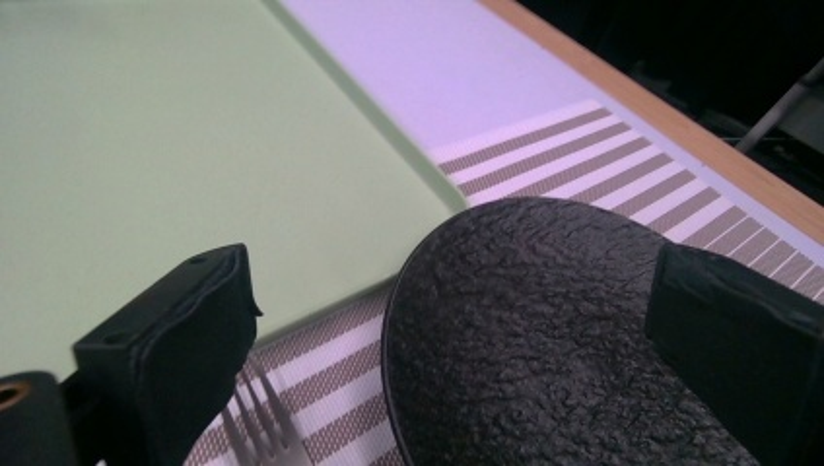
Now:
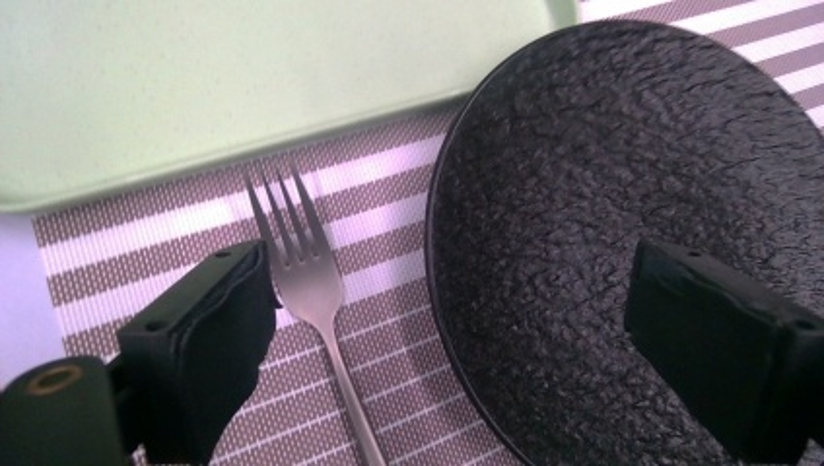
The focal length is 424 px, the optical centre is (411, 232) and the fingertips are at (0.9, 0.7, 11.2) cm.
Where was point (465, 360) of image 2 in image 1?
out of view
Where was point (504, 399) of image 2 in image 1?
out of view
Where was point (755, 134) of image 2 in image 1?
[632, 256]
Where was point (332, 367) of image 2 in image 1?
out of view
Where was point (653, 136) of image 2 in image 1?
[557, 274]
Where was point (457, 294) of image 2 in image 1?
[428, 448]
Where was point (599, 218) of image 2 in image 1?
[538, 350]
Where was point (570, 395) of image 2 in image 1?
out of view
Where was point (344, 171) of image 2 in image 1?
[304, 362]
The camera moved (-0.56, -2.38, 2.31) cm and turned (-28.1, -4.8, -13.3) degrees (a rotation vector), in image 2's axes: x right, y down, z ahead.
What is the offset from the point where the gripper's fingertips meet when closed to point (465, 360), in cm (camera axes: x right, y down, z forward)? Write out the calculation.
In image 1: out of view, so can't triangulate
Depth ≈ 15.1 cm
Right of the camera = (x − centre x) × depth ÷ focal length = (465 − 411) × 15.1 ÷ 424 = 1.9 cm
Down from the camera = (y − centre y) × depth ÷ focal length = (360 − 232) × 15.1 ÷ 424 = 4.6 cm
Offset = (right, down, depth) − fingertips = (1.9, 4.6, 15.1) − (0.9, 0.7, 11.2) = (1.0, 3.9, 3.9) cm
Between the fingers? no
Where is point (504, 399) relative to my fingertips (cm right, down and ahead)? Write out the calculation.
In image 1: out of view, so can't triangulate
Depth ≈ 15.3 cm
Right of the camera = (x − centre x) × depth ÷ focal length = (504 − 411) × 15.3 ÷ 424 = 3.4 cm
Down from the camera = (y − centre y) × depth ÷ focal length = (399 − 232) × 15.3 ÷ 424 = 6.0 cm
Offset = (right, down, depth) − fingertips = (3.4, 6.0, 15.3) − (0.9, 0.7, 11.2) = (2.5, 5.3, 4.1) cm
Between the fingers? no
